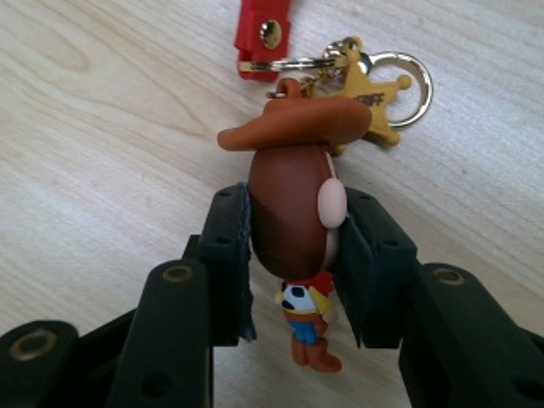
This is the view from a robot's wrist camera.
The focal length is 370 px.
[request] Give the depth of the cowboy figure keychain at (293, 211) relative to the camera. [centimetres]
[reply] The cowboy figure keychain at (293, 211) lies at roughly 8.7 centimetres from the camera.
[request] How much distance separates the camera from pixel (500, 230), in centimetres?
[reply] Relative to the camera, pixel (500, 230) sits at a depth of 11.1 centimetres.
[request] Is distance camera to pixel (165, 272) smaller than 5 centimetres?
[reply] No
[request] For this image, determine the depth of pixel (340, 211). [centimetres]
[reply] Pixel (340, 211) sits 8.5 centimetres from the camera.
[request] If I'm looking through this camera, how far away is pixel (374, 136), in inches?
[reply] In camera coordinates, pixel (374, 136) has a depth of 4.5 inches.
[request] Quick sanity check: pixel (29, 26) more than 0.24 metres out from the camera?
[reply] No
